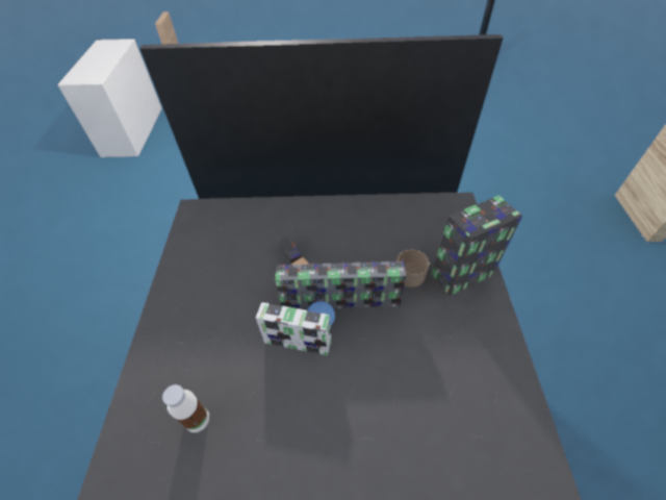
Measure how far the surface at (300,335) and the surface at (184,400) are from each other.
21.9 cm
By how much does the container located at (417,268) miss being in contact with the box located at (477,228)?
1.5 cm
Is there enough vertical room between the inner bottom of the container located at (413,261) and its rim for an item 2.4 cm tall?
yes
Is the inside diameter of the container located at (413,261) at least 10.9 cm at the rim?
no
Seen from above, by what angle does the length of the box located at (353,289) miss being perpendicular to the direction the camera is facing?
1 degree
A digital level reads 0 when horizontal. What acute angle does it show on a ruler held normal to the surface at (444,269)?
0 degrees
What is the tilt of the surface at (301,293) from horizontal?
90 degrees
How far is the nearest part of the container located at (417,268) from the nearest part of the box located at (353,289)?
2.2 cm
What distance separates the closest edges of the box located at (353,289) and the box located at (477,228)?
9.4 cm
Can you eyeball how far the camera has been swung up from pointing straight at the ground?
39 degrees
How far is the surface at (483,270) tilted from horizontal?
90 degrees
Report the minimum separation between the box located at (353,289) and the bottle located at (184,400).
23.7 cm
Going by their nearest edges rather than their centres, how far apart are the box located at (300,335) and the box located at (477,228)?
27.4 cm
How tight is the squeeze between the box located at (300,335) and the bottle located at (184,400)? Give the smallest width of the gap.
15.8 cm
